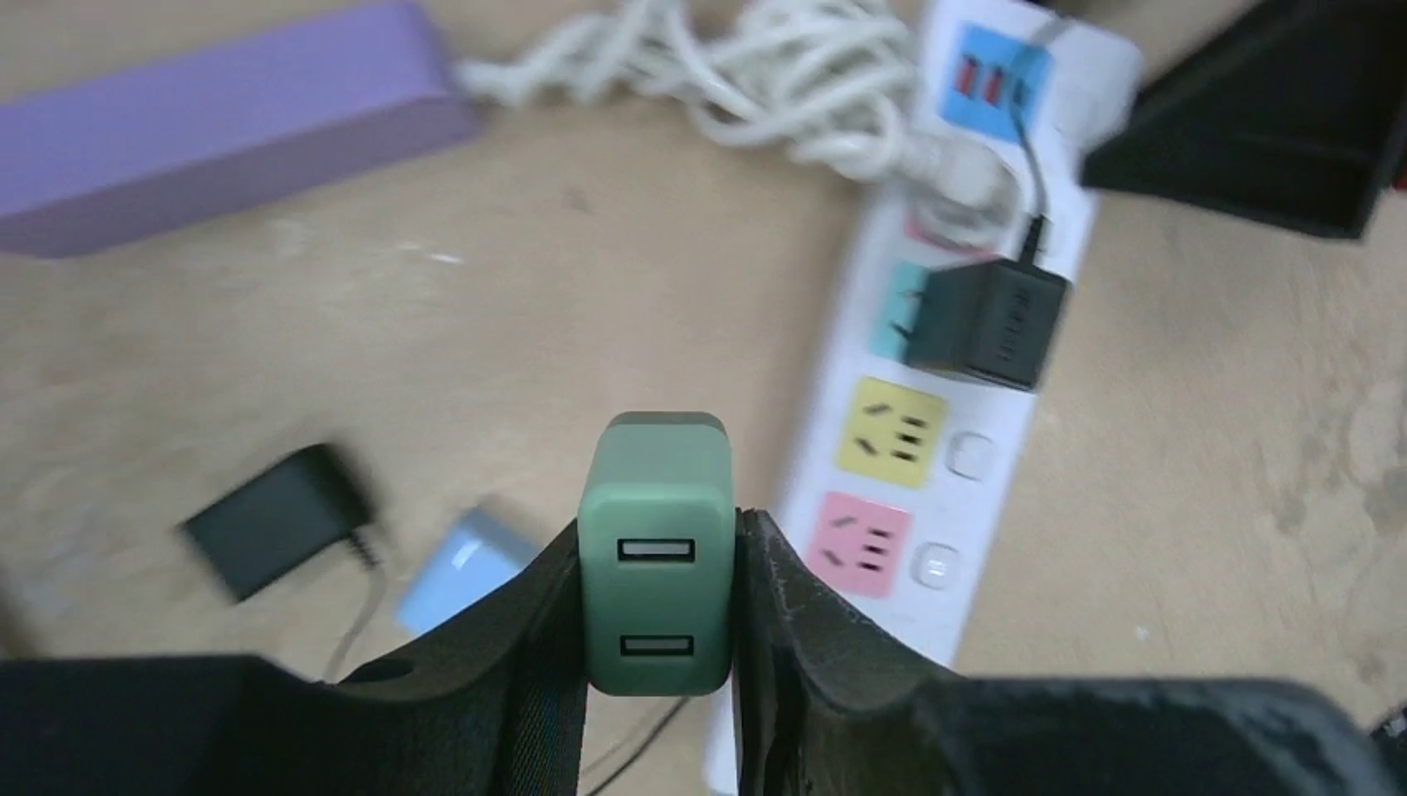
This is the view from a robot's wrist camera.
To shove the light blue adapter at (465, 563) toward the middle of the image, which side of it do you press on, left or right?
Left.

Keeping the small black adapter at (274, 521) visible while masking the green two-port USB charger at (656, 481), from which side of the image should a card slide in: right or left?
Right.

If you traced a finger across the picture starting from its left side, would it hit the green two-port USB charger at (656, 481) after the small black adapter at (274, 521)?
Yes.

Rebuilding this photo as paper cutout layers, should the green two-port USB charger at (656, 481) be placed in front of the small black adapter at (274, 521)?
Yes.

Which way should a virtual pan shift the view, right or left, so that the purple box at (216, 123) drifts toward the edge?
Right.

